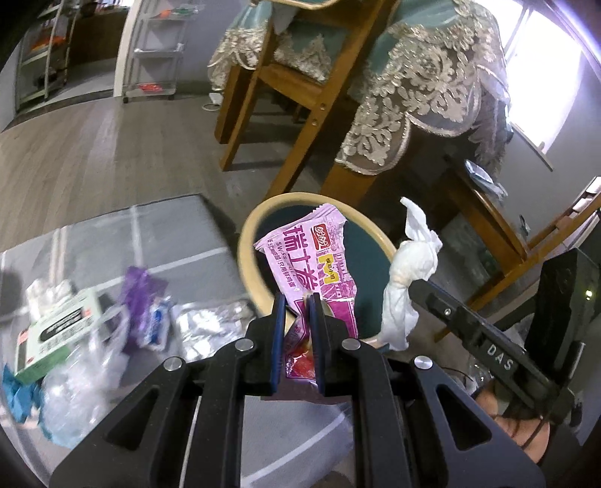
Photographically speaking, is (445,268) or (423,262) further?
(445,268)

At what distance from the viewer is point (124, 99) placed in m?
0.877

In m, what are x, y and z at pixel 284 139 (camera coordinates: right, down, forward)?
(-0.070, -0.578, 1.160)

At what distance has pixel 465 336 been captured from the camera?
10.8cm

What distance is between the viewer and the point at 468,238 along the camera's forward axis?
106.8cm

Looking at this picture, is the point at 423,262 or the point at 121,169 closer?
the point at 423,262

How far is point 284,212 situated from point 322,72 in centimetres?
38.2

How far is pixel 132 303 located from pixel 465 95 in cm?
48.4

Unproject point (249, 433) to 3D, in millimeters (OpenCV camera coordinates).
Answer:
(-46, 176, 161)

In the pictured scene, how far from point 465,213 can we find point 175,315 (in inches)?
27.18

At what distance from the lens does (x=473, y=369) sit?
2.062 ft

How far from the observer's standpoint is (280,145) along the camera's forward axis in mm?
1097

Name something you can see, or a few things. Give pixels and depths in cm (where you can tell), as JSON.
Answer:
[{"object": "pink snack wrapper", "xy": [311, 258], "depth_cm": 13.5}, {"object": "wooden chair", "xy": [293, 98], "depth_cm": 45.4}, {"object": "foil bag", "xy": [210, 326], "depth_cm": 21.0}, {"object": "towel", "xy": [409, 270], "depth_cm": 17.0}, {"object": "lace cloth", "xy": [431, 86]}, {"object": "round bin", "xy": [249, 240]}]

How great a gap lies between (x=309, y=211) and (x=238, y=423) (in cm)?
36.1

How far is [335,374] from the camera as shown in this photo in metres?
0.067

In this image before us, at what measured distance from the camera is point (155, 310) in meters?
0.195

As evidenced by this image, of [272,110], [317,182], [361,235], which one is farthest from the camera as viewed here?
[272,110]

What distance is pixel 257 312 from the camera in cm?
24.5
